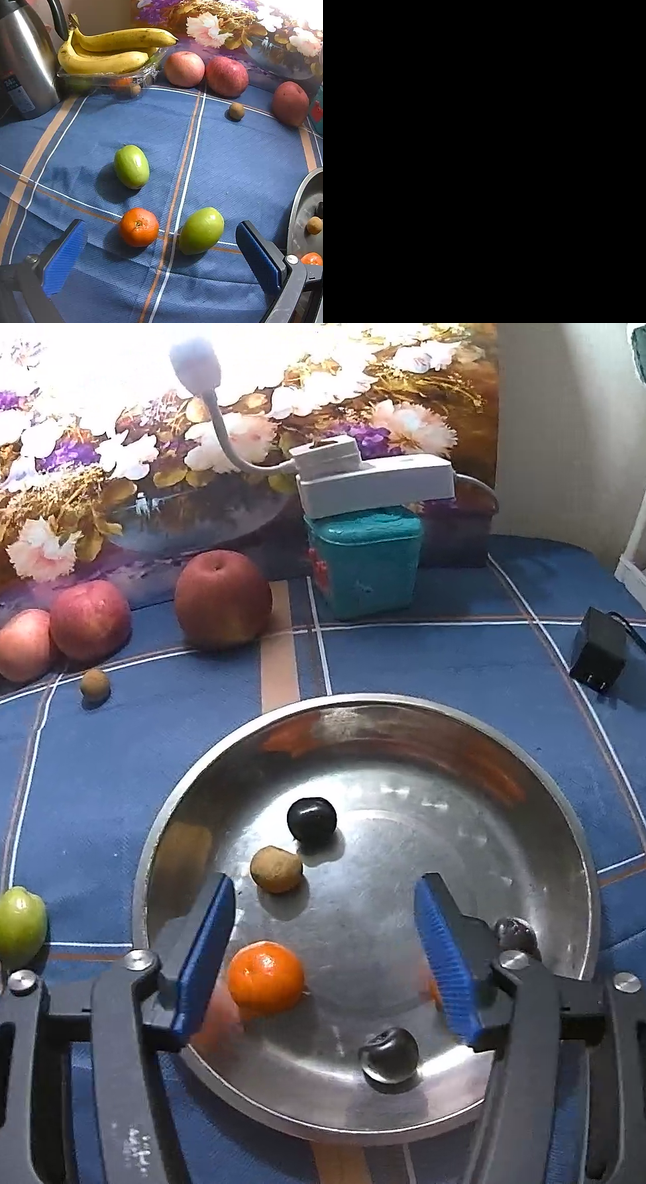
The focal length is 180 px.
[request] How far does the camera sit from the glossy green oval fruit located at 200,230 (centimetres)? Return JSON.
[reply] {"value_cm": 15.2}
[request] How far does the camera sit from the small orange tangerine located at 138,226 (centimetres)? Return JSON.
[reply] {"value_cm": 15.5}
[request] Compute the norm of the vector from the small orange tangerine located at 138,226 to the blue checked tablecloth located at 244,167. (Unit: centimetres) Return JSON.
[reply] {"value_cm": 15.4}
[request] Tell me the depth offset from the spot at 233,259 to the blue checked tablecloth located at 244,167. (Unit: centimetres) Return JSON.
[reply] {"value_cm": 5.6}
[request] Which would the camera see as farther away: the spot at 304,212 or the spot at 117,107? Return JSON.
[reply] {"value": "spot at 117,107"}
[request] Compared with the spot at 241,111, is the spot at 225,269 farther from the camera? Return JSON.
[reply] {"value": false}
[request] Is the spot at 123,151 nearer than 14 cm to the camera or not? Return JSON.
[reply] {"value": false}
